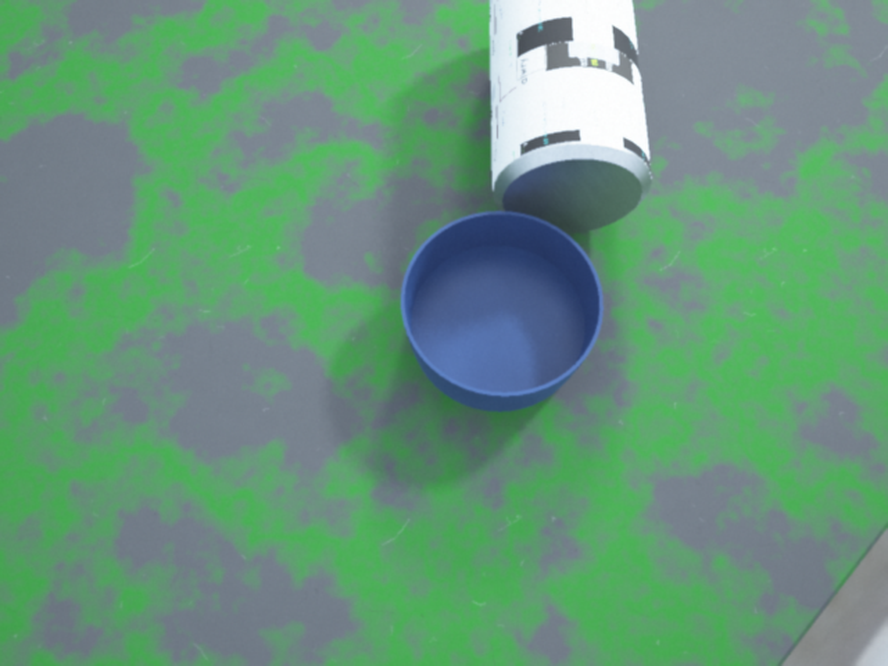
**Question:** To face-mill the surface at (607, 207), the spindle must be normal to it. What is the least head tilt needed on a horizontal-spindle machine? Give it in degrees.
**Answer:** 0 degrees

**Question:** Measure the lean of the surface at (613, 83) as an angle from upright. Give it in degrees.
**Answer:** 64 degrees

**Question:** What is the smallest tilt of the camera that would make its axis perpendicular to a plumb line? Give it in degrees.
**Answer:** 68 degrees

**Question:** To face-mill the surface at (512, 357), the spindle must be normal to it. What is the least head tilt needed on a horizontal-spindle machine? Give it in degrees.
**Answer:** 90 degrees

